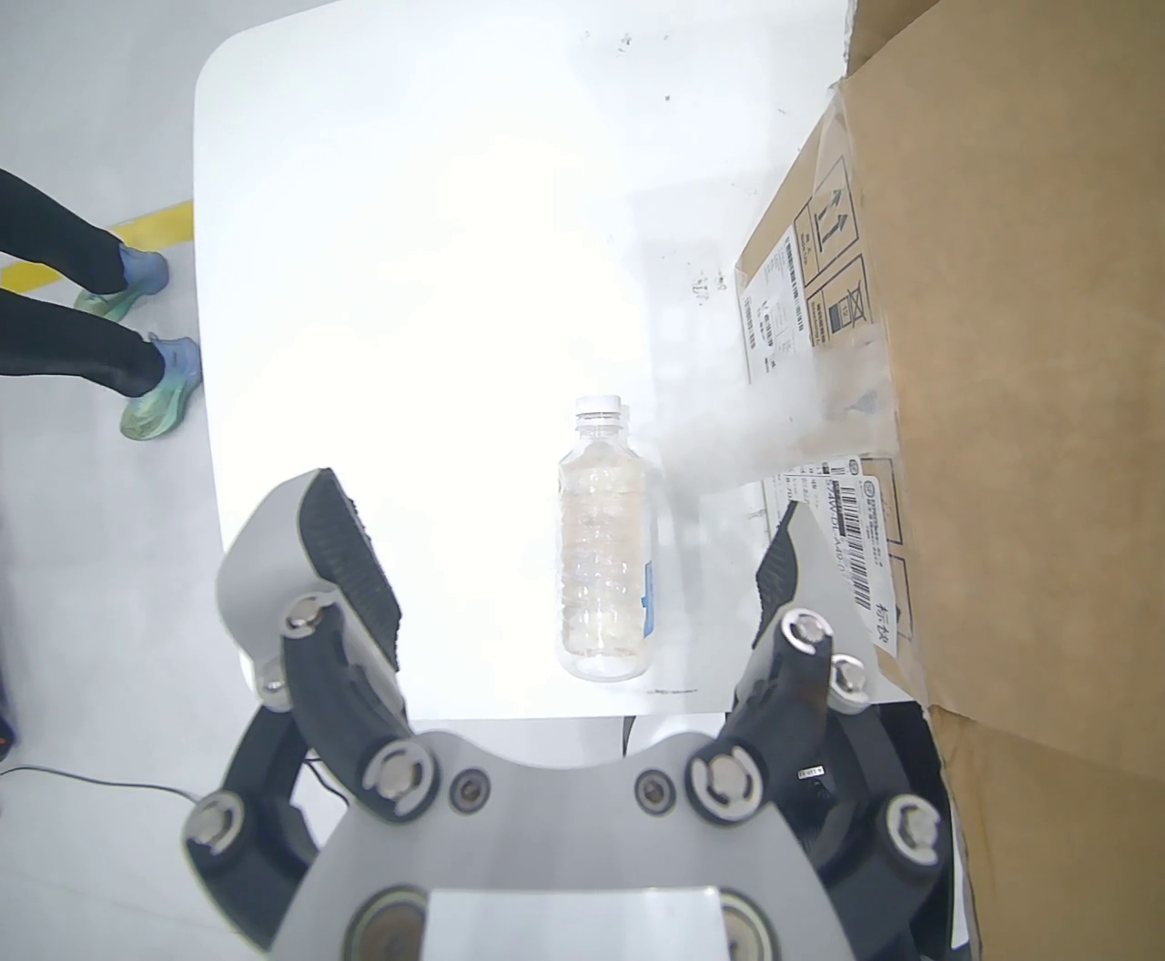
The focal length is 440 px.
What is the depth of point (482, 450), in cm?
32.9
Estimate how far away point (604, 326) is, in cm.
31.4
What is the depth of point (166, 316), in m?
1.022
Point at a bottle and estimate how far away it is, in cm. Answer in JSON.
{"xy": [601, 649], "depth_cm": 25.1}
